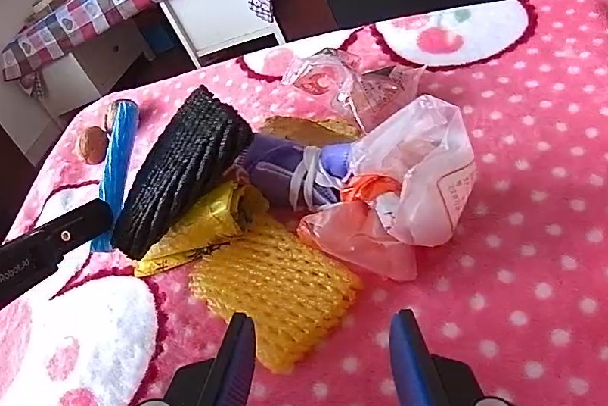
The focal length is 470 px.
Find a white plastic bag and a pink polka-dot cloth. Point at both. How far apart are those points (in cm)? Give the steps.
White plastic bag: at (423, 147), depth ~ 17.2 cm
Pink polka-dot cloth: at (583, 287), depth ~ 16.1 cm
Offset across the image ~ 8.4 cm
Depth offset = 17.2 - 16.1 = 1.1 cm
Distance = sqrt(offset across the image**2 + depth offset**2) = sqrt(8.4**2 + 1.1**2) = 8.5 cm
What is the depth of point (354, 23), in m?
1.365
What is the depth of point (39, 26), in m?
1.563
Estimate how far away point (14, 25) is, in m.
1.711
